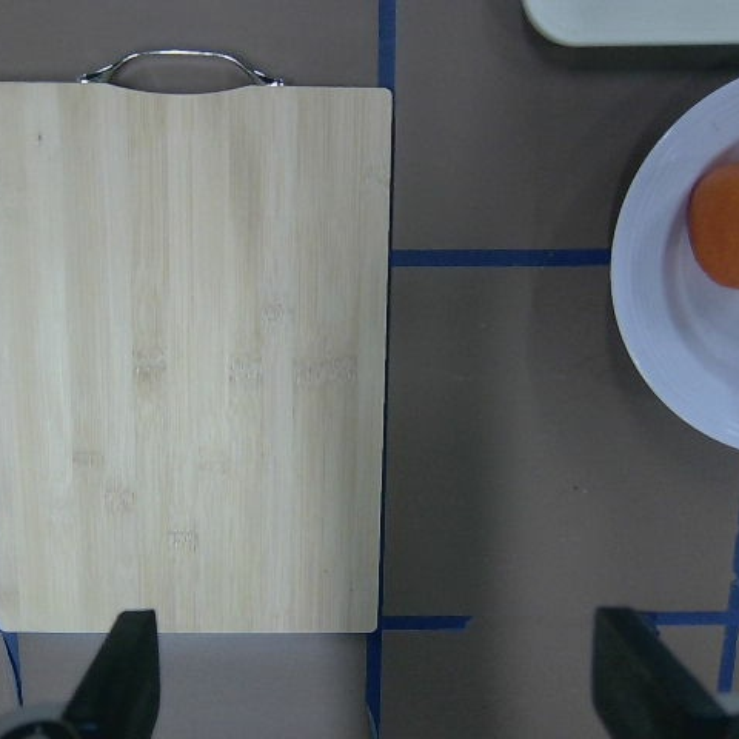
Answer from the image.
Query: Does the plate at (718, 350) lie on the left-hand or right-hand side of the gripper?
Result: Right.
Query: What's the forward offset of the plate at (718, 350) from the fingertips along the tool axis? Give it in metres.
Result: About 0.274 metres.
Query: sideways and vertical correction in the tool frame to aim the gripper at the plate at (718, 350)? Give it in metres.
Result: 0.232 metres right / 0.042 metres up.
